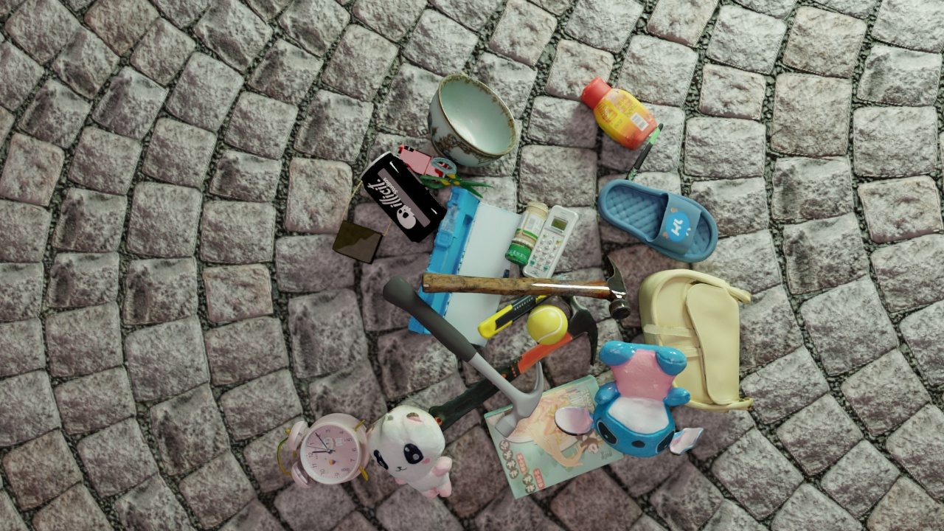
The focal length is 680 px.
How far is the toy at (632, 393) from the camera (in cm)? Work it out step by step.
Opposite edges: (560, 428), (703, 428)
True size across the view ~ 22.3 cm
Size in the image = 703 - 560 = 143 px
Depth = focal length * true size / size in the image = 680 * 22.3 / 143 = 106.0 cm
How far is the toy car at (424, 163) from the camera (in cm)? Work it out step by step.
Opposite edges: (398, 155), (445, 174)
True size across the view ~ 8.7 cm
Size in the image = sqrt((445 - 398)**2 + (174 - 155)**2) = 51 px
Depth = focal length * true size / size in the image = 680 * 8.7 / 51 = 116.0 cm
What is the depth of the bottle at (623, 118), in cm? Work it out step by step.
Opposite edges: (587, 85), (645, 139)
True size across the view ~ 13.5 cm
Size in the image = sqrt((645 - 587)**2 + (139 - 85)**2) = 79 px
Depth = focal length * true size / size in the image = 680 * 13.5 / 79 = 116.2 cm
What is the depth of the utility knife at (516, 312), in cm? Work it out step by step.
Opposite edges: (480, 335), (541, 295)
True size across the view ~ 12.3 cm
Size in the image = sqrt((541 - 480)**2 + (335 - 295)**2) = 73 px
Depth = focal length * true size / size in the image = 680 * 12.3 / 73 = 114.6 cm
